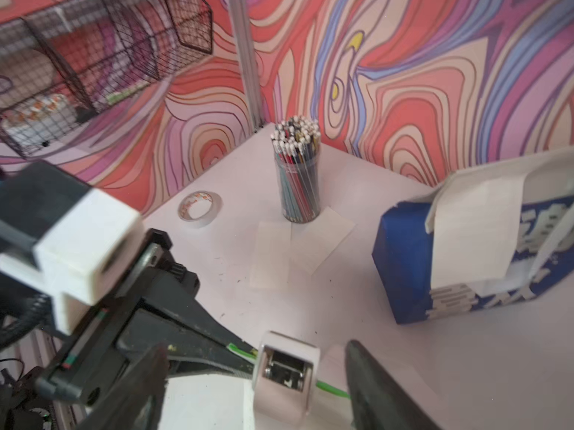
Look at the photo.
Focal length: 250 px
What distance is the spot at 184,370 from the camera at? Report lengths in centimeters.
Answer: Estimated at 15.3 centimeters.
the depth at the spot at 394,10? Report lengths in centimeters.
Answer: It's 44.6 centimeters away.
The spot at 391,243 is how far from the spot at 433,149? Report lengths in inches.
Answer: 11.4 inches
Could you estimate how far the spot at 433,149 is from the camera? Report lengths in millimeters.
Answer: 543 millimeters.
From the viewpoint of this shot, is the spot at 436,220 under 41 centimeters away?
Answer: Yep.
